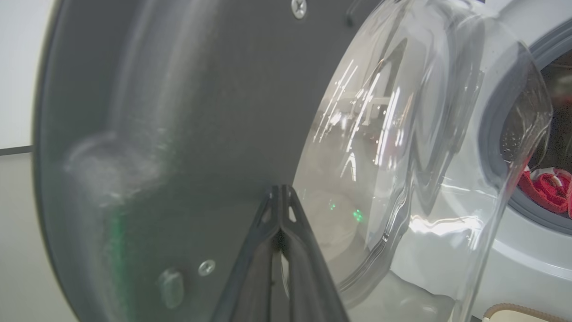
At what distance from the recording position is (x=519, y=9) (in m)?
0.300

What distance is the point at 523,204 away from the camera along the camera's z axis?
1.251ft

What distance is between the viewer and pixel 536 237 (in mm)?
384

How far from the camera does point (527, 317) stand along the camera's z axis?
399mm

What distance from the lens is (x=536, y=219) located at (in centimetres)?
37.5
